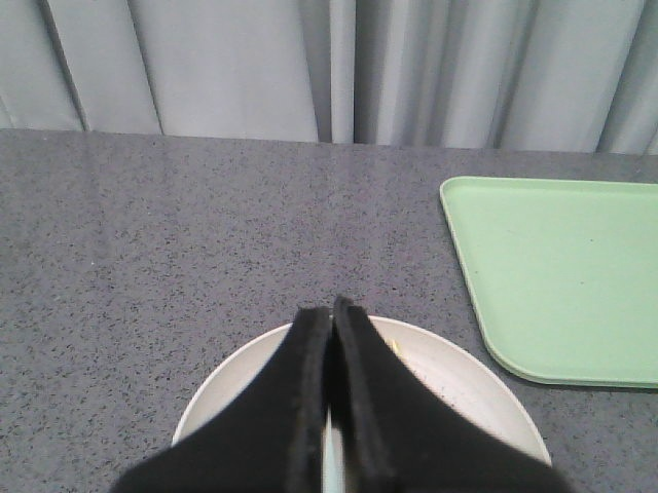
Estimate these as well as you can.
- the spot at column 550, row 183 observed depth: 21.4 inches
- the spot at column 506, row 137 depth estimate: 26.3 inches
- front-most of the spot at column 16, row 265, the spot at column 20, row 108: the spot at column 16, row 265
- the spot at column 491, row 44 depth value: 22.6 inches
- sensor-to-spot at column 423, row 206 distance: 20.3 inches
- the spot at column 296, row 76 distance from lens: 23.2 inches
